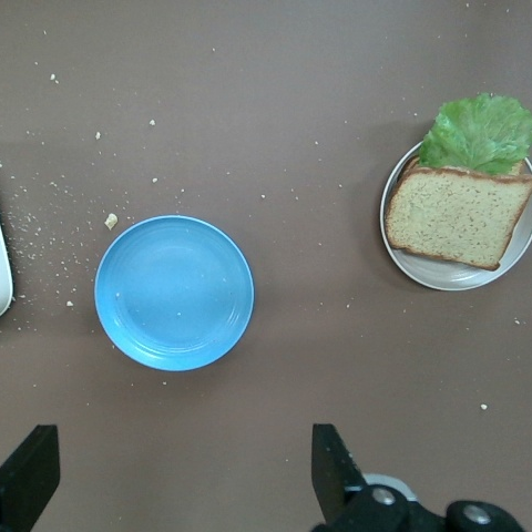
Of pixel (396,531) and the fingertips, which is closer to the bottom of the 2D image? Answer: Pixel (396,531) is closer to the bottom edge than the fingertips.
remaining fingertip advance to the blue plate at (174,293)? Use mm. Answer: About 392mm.
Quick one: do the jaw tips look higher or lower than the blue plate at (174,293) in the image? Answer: In the image, the jaw tips appear lower than the blue plate at (174,293).
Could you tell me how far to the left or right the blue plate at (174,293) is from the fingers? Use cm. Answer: Just about 4.2cm to the left.
